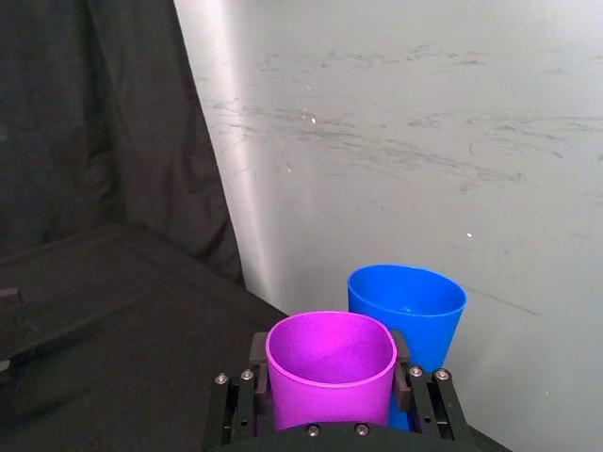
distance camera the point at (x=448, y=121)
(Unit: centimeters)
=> 51.3
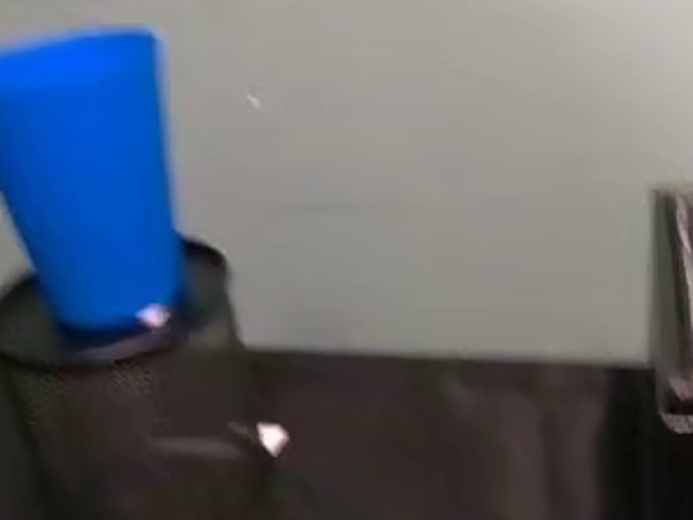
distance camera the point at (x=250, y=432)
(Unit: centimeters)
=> 32.4
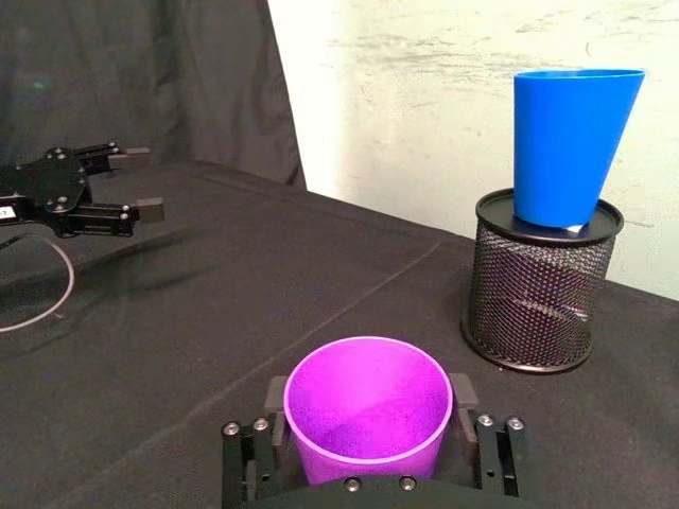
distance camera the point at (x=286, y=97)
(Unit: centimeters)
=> 86.6
